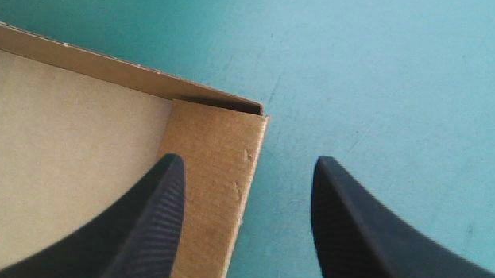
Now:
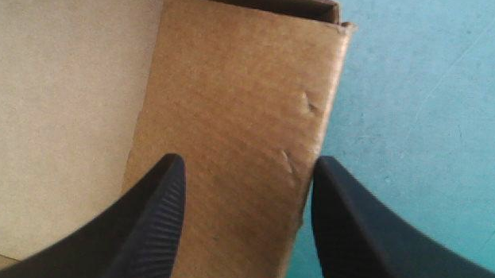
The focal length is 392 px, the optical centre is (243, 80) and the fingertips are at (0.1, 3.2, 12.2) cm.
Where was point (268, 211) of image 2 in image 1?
[224, 217]
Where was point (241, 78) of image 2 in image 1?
[214, 145]
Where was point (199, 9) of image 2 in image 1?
[194, 109]
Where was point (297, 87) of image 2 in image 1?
[242, 147]
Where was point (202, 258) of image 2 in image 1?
[185, 256]
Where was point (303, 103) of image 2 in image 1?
[245, 155]
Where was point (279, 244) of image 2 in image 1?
[229, 233]
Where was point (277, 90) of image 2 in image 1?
[233, 149]
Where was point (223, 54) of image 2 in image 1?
[205, 133]
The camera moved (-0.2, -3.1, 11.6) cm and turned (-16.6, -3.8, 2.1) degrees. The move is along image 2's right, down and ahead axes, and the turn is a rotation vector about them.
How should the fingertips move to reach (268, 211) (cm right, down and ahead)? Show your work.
Same point in image 1: (224, 217)
Lens distortion: small
Corrected for the turn = (224, 217) rotated by (16.6, 3.8, -2.1) degrees = (253, 98)
Disparity in y = 98 - 211 = -113 px
Pixels from centre = 98 - 80 = 18 px
Depth = (focal length * move down - pixels from centre * move ahead) / disparity = (392 * (-3.1) - 18 * 11.6) / (-113) = (-1215.2 - 208.8) / (-113) = -1424 / (-113) = 12.6 cm
Right of the camera = (x - centre x) * depth / focal length = (268 - 243) * 12.6 / 392 = 0.8 cm
Down from the camera = (y - centre y) * depth / focal length = (211 - 80) * 12.6 / 392 = 4.2 cm
From the fingertips = (right, down, depth) - fingertips = (0.8, 4.2, 12.6) - (0.1, 3.2, 12.2) = (0.7, 1.0, 0.4) cm
Between the fingers? maybe
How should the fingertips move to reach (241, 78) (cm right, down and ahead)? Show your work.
Same point in image 1: (214, 145)
Lens distortion: small
Corrected for the turn = (214, 145) rotated by (16.6, 3.8, -2.1) degrees = (241, 31)
Disparity in y = 31 - 78 = -47 px
Pixels from centre = 31 - 80 = -49 px
Depth = (focal length * move down - pixels from centre * move ahead) / disparity = (392 * (-3.1) - (-49) * 11.6) / (-47) = (-1215.2 - (-568.4)) / (-47) = -646.8 / (-47) = 13.8 cm
Right of the camera = (x - centre x) * depth / focal length = (241 - 243) * 13.8 / 392 = -0.1 cm
Down from the camera = (y - centre y) * depth / focal length = (78 - 80) * 13.8 / 392 = -0.1 cm
From the fingertips = (right, down, depth) - fingertips = (-0.1, -0.1, 13.8) - (0.1, 3.2, 12.2) = (-0.2, -3.3, 1.6) cm
Between the fingers? no
